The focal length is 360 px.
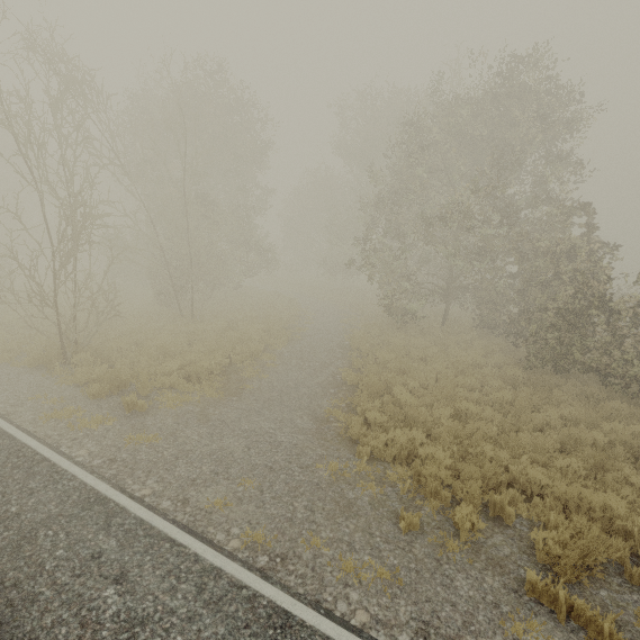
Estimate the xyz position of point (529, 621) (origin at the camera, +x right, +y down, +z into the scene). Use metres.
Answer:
(2.56, 3.69, 4.21)

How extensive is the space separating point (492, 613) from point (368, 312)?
21042 millimetres

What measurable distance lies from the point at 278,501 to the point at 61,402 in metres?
6.60

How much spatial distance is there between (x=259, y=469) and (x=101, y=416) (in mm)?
4085

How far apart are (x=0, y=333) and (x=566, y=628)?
16.7 meters

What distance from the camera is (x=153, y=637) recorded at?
11.8ft

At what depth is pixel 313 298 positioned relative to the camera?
29774mm

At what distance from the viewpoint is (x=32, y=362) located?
11.1 metres

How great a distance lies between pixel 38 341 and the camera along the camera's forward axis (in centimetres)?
1227

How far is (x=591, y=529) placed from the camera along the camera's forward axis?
5.08 metres

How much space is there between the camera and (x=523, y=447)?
8110mm

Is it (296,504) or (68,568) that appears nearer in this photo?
(68,568)

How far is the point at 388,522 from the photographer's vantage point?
18.6 ft

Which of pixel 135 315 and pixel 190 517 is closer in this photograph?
pixel 190 517

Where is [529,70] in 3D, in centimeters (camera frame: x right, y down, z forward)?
(787, -934, 1394)

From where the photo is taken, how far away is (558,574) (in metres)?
4.68

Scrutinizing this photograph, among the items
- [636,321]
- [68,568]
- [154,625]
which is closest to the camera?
[154,625]

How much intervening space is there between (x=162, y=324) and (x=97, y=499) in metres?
12.0

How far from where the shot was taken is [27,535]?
4735 millimetres

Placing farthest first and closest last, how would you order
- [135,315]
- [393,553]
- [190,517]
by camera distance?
1. [135,315]
2. [190,517]
3. [393,553]

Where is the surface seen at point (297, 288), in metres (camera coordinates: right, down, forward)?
(-2.04, -2.81, 33.28)

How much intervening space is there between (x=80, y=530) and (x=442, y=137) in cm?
1832

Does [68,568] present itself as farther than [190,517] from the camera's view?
No
